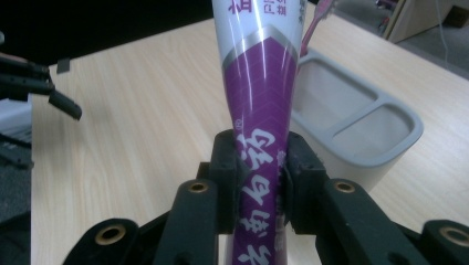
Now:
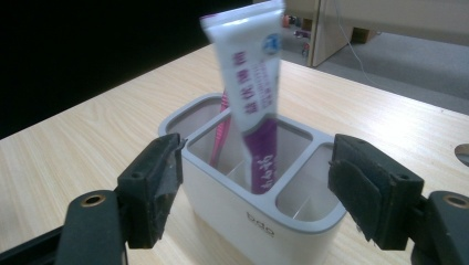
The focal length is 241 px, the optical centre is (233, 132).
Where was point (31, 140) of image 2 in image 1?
[118, 58]
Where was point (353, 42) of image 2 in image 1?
[446, 24]
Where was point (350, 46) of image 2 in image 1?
[439, 29]
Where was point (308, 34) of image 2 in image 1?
[392, 6]
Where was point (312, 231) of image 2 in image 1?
[359, 164]
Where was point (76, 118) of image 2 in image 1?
[154, 47]
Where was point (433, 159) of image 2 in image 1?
out of view
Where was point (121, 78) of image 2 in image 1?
[195, 18]
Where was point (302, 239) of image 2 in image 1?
[348, 170]
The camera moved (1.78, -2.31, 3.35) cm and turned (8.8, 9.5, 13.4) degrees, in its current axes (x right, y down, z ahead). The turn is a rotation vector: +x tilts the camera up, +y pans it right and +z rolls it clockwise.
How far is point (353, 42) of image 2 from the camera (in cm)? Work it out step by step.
Same point in image 1: (446, 24)
Lens distortion: small
Corrected for the turn = (446, 24) rotated by (-8.8, -9.5, -13.4) degrees = (353, 41)
Parallax in y = 41 - 42 = -1 px, too small to triangulate
Estimated depth ≈ 195.4 cm
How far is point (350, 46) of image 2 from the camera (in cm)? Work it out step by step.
Same point in image 1: (439, 29)
Lens distortion: small
Corrected for the turn = (439, 29) rotated by (-8.8, -9.5, -13.4) degrees = (349, 45)
Parallax in x = 349 - 350 = -1 px, too small to triangulate
Estimated depth ≈ 189.4 cm
